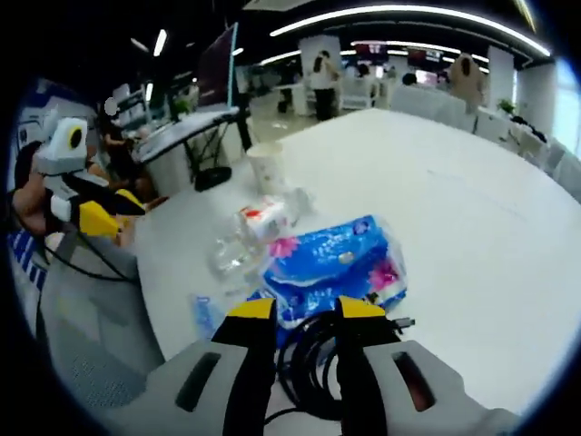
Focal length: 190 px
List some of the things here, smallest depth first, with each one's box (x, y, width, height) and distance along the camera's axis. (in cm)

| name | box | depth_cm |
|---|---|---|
| small blue packet | [190, 295, 36, 45] | 16.6 |
| white paper cup | [247, 142, 41, 52] | 30.3 |
| computer monitor | [197, 24, 41, 85] | 40.0 |
| computer monitor | [416, 70, 22, 16] | 204.7 |
| white office chair | [340, 78, 35, 32] | 245.6 |

